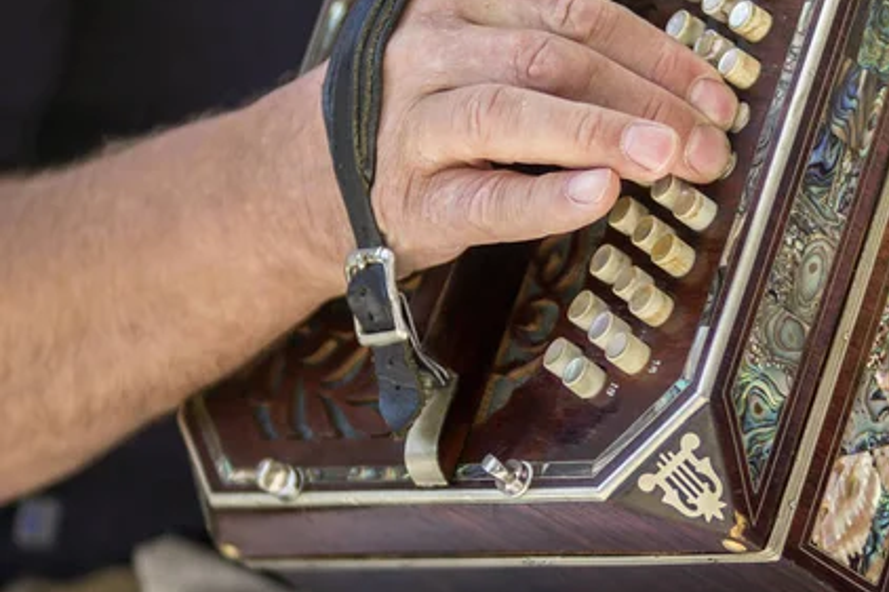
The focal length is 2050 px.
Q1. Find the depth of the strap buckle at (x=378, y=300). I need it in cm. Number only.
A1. 61.7

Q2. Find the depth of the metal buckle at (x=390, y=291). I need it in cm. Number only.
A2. 61.4

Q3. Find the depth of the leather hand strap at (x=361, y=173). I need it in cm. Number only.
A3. 61.4

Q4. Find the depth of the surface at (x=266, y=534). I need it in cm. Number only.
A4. 68.6

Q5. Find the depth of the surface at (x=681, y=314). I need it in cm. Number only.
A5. 58.8

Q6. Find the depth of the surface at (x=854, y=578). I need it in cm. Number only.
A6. 59.2

